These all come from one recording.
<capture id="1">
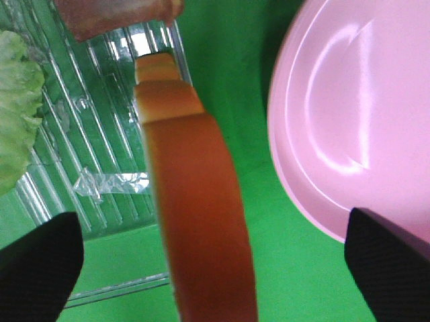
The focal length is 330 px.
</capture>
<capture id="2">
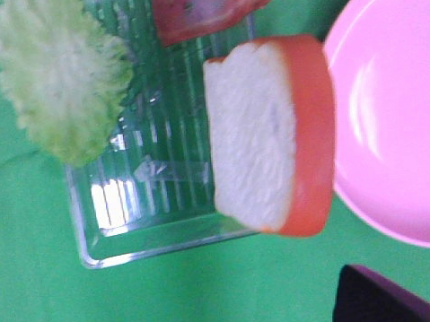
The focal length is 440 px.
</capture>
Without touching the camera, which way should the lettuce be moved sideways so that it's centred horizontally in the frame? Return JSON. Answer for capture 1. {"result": "right"}
